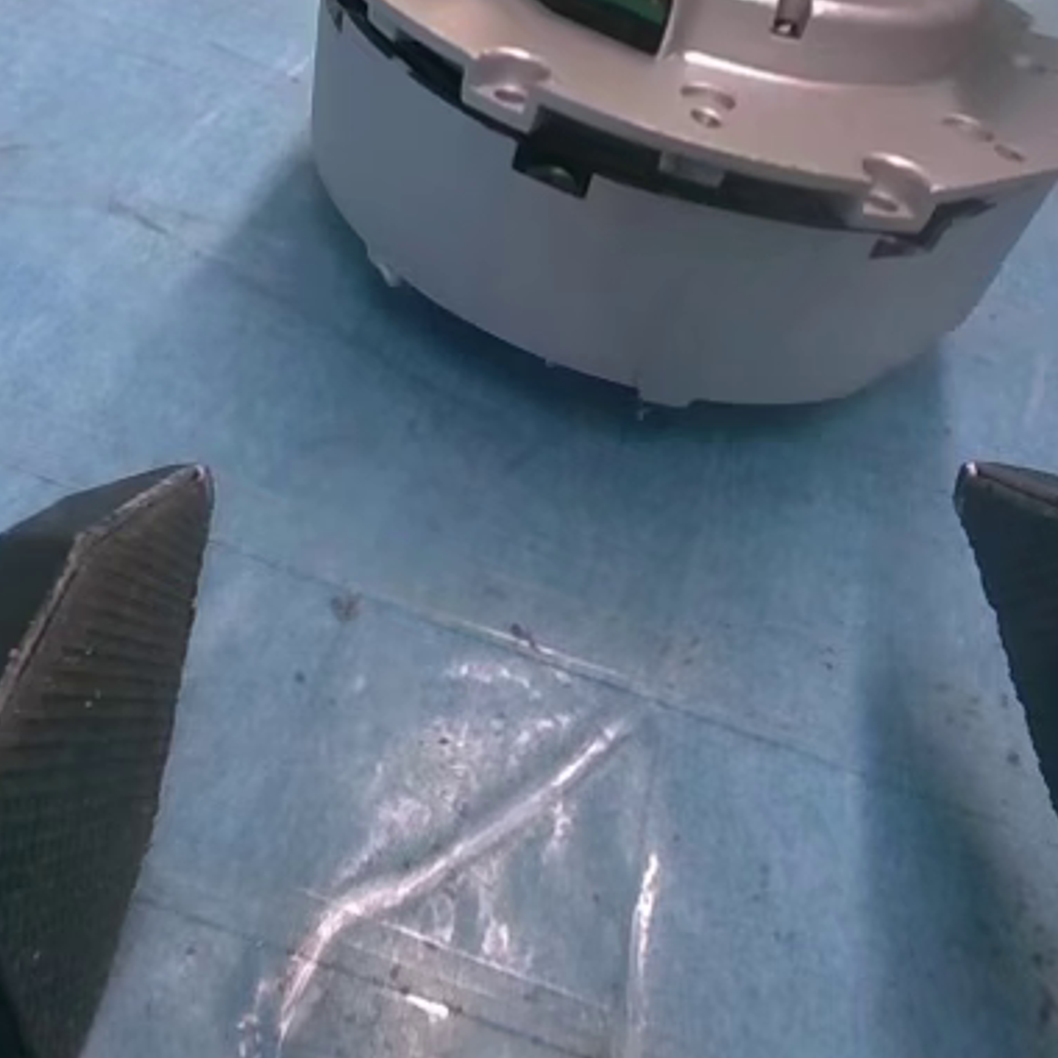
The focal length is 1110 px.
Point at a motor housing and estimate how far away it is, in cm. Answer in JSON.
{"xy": [630, 263], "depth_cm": 10.7}
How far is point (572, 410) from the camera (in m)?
0.129
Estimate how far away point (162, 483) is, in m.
0.090
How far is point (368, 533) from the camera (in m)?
0.111
